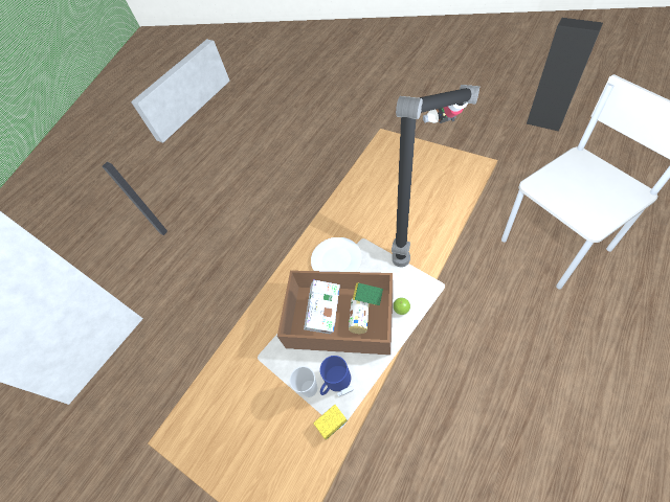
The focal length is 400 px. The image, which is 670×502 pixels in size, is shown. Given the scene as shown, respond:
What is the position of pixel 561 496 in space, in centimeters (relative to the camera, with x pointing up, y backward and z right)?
(-98.7, -159.0, 91.1)

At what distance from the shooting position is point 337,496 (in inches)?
66.92

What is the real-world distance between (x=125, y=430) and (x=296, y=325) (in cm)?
121.0

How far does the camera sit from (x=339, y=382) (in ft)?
4.096

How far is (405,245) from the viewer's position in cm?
147.3

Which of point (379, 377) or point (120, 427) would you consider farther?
point (120, 427)

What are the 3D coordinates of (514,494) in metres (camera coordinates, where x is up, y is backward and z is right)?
(-0.994, -1.616, 0.733)

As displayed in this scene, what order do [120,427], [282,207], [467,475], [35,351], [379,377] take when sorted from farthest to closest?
[282,207]
[120,427]
[35,351]
[467,475]
[379,377]

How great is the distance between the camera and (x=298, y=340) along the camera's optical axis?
4.440 feet

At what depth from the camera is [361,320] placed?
139.0 centimetres

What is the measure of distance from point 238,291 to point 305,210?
68.5cm

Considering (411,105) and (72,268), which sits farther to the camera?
(72,268)

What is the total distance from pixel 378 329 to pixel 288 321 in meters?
0.328

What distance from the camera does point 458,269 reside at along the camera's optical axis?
221.6 centimetres

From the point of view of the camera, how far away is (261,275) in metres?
2.380

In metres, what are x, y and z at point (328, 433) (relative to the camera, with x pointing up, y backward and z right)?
(-0.567, -1.229, -0.021)

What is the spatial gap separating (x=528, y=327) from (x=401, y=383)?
0.696 metres

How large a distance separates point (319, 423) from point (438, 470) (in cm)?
77.6

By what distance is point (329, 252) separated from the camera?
1.643 metres

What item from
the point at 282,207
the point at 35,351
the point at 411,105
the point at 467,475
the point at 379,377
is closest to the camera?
the point at 411,105

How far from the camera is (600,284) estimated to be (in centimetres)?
204.9

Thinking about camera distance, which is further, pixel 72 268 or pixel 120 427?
pixel 120 427

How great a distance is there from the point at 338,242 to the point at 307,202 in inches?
41.50
